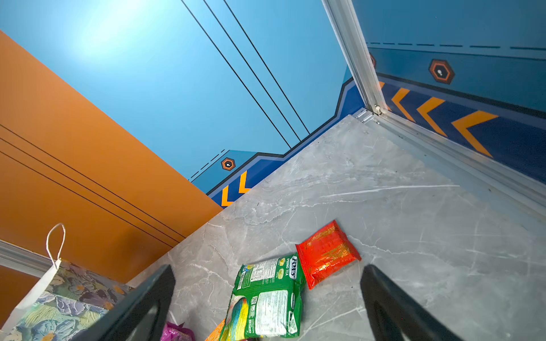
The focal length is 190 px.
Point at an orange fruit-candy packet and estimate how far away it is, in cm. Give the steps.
Location: (327, 251)
Edge pixels: (302, 267), (347, 239)
Size in the image = sqrt((347 - 302)^2 + (267 - 239)^2) = 53 px
Actual size ≈ 9.6 cm
Distance from the camera = focal length * actual size / size in the image = 190 * 9.6 / 53 = 34.4 cm
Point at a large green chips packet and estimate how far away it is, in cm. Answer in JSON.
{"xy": [264, 311], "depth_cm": 32.3}
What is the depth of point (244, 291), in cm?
37.8
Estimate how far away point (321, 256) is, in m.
0.337
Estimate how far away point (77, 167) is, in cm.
56.1
